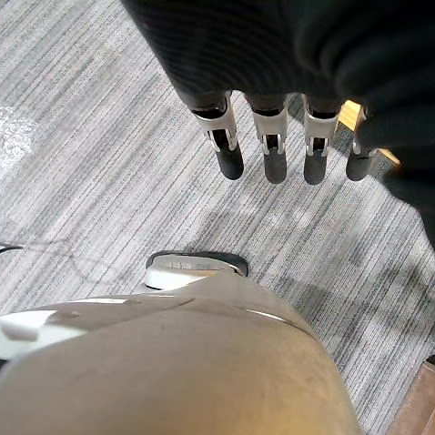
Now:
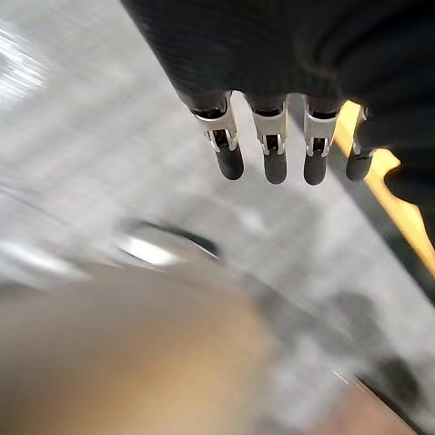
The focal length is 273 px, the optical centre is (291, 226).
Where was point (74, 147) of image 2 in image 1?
[91, 200]
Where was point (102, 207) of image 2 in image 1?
[131, 248]
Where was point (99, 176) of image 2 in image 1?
[120, 220]
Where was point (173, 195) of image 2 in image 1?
[191, 219]
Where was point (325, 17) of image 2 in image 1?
on the gripper
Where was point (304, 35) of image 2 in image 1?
on the gripper
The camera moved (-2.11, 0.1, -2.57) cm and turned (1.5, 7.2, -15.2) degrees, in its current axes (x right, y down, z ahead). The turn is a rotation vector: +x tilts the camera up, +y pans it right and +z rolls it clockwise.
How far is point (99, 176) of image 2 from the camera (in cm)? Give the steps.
Match in image 1: (120, 220)
Lens distortion: small
With the camera's turn undone = (120, 220) rotated by (-1.5, -7.2, 15.2) degrees = (76, 173)
Disparity in x = 76 - 99 = -23 px
Pixels from centre = 76 - 291 = -215 px
Depth = (focal length * move right - pixels from centre * move ahead) / disparity = (273 * (-2.11) - (-215) * (-2.57)) / (-23) = (-576.03 - 552.55) / (-23) = -1128.58 / (-23) = 49.1 cm
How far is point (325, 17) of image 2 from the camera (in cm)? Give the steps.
Match in image 1: it moves with the camera, so can't triangulate
Estimated depth: about 5.1 cm
